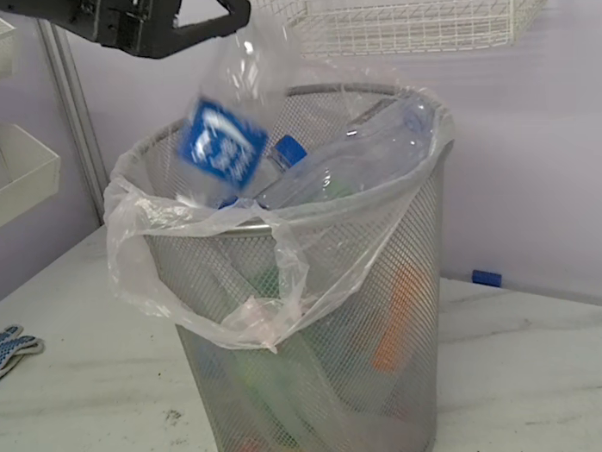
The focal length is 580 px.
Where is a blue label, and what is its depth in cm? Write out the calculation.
Location: (224, 145)
Edge pixels: (208, 172), (236, 116)
Size in pixels = √((236 − 208)² + (172 − 116)²) = 63 px
Real size ≈ 4.6 cm
Depth = focal length × real size ÷ size in pixels = 580 × 4.6 ÷ 63 = 42.3 cm
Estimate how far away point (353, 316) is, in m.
0.388
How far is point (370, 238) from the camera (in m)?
0.360
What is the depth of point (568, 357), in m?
0.589
